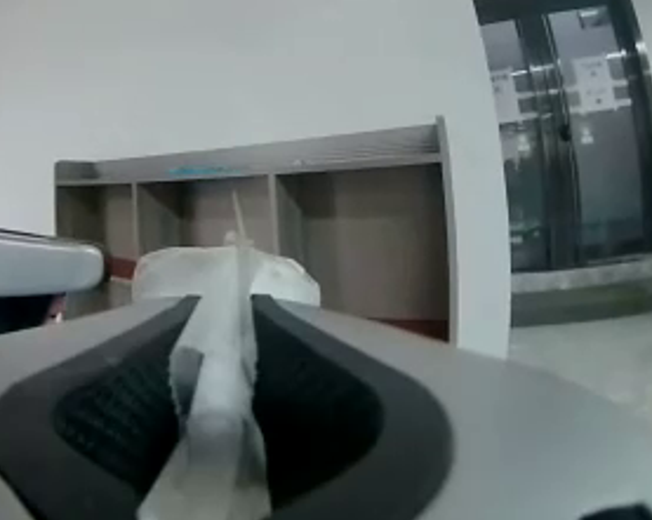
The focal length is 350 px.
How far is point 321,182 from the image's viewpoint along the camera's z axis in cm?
66.8

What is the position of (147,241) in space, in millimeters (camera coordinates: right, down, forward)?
(-363, -22, 685)

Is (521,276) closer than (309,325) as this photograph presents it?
No

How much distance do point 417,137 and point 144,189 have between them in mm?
540

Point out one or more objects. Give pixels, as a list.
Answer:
- shelf (260,163)

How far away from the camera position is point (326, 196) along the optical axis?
671mm

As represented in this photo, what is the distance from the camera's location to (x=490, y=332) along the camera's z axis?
2.115 ft

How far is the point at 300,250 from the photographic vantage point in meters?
0.669

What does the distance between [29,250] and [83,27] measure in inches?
43.75

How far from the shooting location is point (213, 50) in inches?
26.26

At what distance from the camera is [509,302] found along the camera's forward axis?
626 millimetres

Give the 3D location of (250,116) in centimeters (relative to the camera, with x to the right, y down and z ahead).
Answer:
(-15.0, -29.0, 67.9)

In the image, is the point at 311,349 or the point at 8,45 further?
the point at 8,45

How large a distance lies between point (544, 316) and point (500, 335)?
2920 mm

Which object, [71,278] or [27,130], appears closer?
[71,278]

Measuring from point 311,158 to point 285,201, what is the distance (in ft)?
0.366

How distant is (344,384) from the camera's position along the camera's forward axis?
0.080m

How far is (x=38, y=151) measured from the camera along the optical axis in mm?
927
